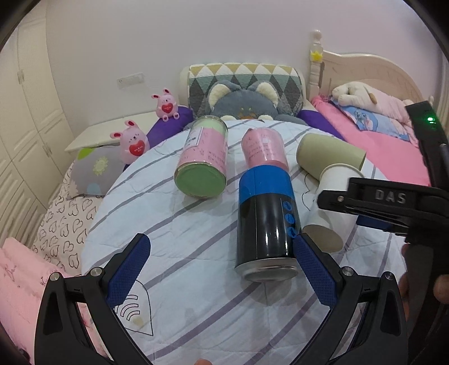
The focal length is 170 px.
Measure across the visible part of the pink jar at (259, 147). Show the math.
Physical size ≈ 6.4 cm
Edge pixels: (241, 146), (285, 150)
Size in pixels = √((285 − 241)² + (150 − 146)²) = 44 px
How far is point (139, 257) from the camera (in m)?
0.091
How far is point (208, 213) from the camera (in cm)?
21.6
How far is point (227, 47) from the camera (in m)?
0.826
